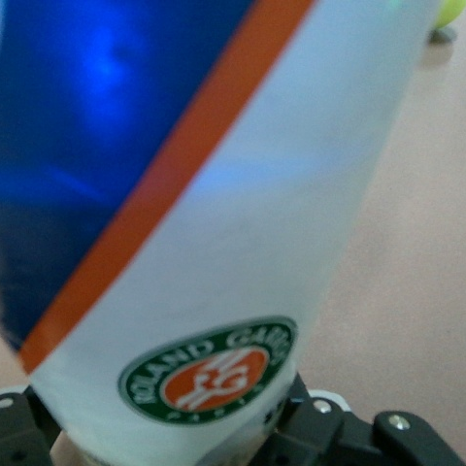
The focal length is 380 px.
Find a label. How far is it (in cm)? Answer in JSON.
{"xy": [201, 378], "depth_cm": 6.1}
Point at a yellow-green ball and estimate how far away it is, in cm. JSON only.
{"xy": [445, 16], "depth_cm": 39.3}
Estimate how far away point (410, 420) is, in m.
0.104
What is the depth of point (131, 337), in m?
0.058
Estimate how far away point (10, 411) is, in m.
0.111
